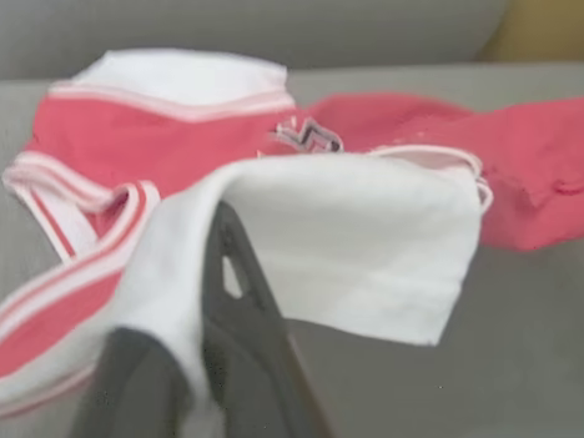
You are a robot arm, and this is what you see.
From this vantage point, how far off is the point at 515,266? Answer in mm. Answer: 423mm
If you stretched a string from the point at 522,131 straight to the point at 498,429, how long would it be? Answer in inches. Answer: 7.3in
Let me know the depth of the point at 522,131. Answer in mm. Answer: 254mm
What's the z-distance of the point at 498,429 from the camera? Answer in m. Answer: 0.363m
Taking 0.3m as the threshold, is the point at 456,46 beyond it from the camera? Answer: yes
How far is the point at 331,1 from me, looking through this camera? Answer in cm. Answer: 57.2cm
